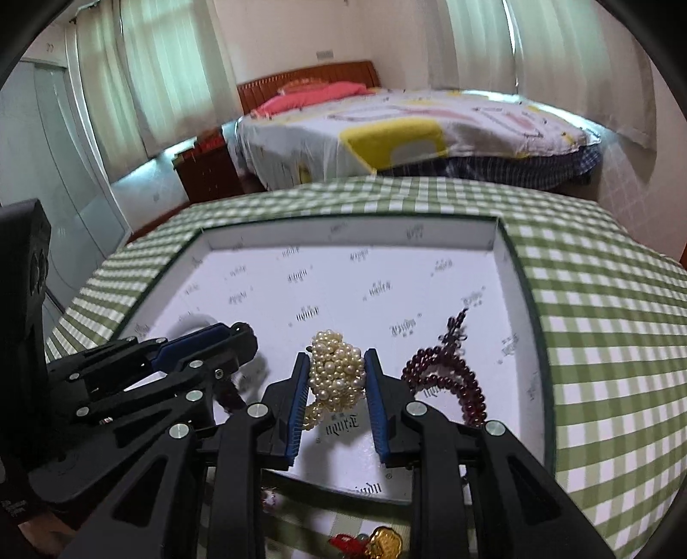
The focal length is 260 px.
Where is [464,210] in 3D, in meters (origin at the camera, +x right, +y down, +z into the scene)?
(0.141, -0.092, 0.251)

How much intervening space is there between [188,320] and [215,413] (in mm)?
101

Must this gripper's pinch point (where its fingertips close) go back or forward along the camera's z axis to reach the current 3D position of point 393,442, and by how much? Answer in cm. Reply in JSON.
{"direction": "back", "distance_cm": 6.2}

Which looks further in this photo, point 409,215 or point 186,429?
point 409,215

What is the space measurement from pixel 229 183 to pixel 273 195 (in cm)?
179.6

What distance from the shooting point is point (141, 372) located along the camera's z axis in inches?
4.64

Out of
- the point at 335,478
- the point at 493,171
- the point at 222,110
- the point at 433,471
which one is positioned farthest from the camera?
the point at 222,110

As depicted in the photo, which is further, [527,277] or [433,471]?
[527,277]

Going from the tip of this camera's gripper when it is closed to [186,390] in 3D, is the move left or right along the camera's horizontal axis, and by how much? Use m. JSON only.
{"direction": "left", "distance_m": 0.062}

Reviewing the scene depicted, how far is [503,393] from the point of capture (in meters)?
0.124

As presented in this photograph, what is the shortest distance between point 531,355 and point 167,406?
175 mm

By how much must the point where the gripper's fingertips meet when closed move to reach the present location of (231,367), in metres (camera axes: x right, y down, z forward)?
(-0.060, 0.005, 0.010)

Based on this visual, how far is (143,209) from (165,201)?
0.249 meters

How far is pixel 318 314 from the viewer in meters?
0.199

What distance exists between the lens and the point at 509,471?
0.046m

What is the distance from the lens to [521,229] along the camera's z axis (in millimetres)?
217

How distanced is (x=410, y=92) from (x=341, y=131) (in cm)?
156.6

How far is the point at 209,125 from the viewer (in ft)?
5.602

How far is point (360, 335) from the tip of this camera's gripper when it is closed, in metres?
0.052

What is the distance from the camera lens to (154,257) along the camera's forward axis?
35.9 centimetres

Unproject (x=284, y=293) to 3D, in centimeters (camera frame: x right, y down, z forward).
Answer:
(-4.3, -0.2, 22.4)

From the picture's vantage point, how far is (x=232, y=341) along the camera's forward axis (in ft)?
0.468

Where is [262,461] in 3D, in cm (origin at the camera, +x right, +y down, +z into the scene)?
(-2.1, 4.8, 6.4)

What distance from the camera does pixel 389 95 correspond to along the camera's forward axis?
4.213ft

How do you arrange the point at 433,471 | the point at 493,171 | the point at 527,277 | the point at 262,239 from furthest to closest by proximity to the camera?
the point at 493,171 → the point at 262,239 → the point at 527,277 → the point at 433,471

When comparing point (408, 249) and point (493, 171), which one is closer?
point (408, 249)

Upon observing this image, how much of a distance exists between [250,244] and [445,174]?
413 millimetres
